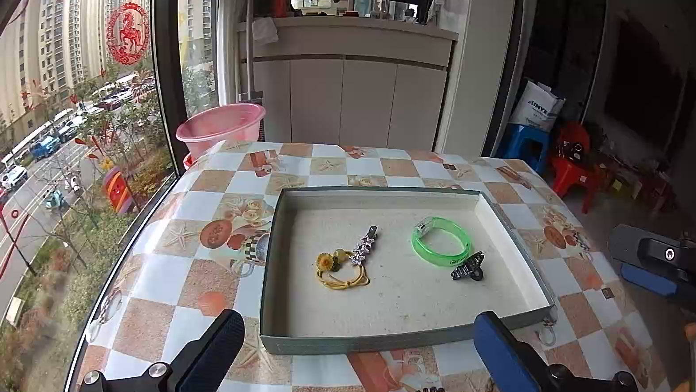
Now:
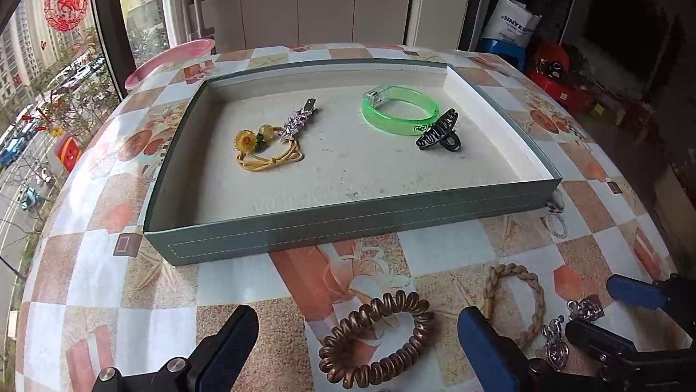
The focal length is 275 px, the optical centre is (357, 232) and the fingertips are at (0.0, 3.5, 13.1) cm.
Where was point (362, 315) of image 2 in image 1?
out of view
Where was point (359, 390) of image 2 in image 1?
out of view
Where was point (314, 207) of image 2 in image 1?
[380, 335]
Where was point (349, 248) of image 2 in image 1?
[400, 355]
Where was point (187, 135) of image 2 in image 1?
[275, 246]
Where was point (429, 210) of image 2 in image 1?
[455, 333]
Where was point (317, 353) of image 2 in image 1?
out of view
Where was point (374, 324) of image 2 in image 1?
out of view
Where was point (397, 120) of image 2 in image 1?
[438, 255]
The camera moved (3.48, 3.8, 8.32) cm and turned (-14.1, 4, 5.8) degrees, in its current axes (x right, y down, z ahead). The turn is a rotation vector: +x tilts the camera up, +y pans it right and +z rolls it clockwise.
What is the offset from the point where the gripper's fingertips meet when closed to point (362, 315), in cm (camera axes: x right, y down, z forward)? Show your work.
Same point in image 1: out of view, so can't triangulate
Depth by eye ≈ 12.6 cm
Right of the camera = (x - centre x) · depth / focal length = (362 - 357) · 12.6 / 275 = 0.2 cm
Down from the camera = (y - centre y) · depth / focal length = (315 - 232) · 12.6 / 275 = 3.8 cm
From the fingertips = (right, down, depth) - fingertips = (0.2, 3.8, 12.6) - (0.0, 3.5, 13.1) = (0.2, 0.3, -0.5) cm
Between the fingers? yes
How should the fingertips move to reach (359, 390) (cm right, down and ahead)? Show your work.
Same point in image 1: out of view, so can't triangulate
Depth by eye ≈ 11.8 cm
Right of the camera ≈ 0.1 cm
Down from the camera ≈ 7.6 cm
From the fingertips = (right, down, depth) - fingertips = (0.1, 7.6, 11.8) - (0.0, 3.5, 13.1) = (0.1, 4.1, -1.3) cm
Between the fingers? no
